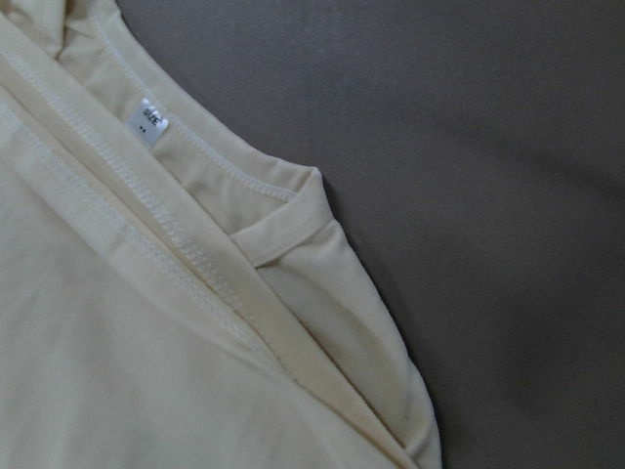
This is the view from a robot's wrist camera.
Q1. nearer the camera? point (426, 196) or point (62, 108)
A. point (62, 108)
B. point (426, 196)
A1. B.

